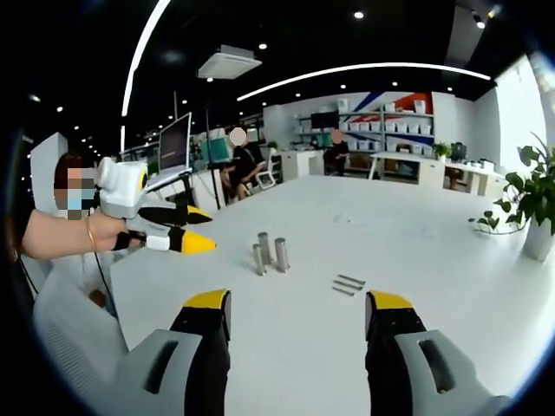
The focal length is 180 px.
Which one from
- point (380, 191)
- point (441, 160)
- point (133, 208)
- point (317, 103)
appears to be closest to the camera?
point (133, 208)

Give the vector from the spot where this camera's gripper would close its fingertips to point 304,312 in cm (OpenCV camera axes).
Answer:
(2.0, 8.7, 11.8)

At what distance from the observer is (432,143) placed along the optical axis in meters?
3.609

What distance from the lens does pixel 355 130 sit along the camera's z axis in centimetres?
489.2

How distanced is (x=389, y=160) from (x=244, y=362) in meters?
5.162

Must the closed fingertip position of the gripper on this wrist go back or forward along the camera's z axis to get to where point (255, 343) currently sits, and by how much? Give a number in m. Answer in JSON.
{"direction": "forward", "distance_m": 0.069}

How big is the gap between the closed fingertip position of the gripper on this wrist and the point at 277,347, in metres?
0.129

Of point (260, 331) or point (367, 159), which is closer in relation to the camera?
point (260, 331)

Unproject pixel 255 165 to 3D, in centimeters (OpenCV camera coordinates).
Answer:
(-44.6, -61.2, 238.9)

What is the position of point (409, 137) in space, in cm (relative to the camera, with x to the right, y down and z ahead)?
(333.5, -205.2, 398.8)

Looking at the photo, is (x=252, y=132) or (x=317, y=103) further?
(x=252, y=132)

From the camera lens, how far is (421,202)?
603 mm

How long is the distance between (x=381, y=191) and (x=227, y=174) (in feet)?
6.865

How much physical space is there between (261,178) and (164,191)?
147.2 centimetres

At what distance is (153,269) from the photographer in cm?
34.4

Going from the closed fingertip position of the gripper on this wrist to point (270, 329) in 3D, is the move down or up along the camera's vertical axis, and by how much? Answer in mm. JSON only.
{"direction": "down", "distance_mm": 101}

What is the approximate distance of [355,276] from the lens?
0.998ft

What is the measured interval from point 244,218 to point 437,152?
3.408 metres

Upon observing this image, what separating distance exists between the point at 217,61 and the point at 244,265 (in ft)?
10.693

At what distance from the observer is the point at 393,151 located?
4369 mm

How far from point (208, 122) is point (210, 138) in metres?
0.177

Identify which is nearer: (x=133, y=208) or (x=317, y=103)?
(x=133, y=208)

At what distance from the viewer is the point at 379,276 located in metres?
0.291

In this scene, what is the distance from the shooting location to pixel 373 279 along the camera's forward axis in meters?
0.287

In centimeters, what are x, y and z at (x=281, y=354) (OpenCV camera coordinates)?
(-0.9, 17.7, 17.9)

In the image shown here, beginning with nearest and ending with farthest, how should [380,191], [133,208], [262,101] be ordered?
[133,208], [380,191], [262,101]

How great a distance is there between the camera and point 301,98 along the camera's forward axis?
5336 mm
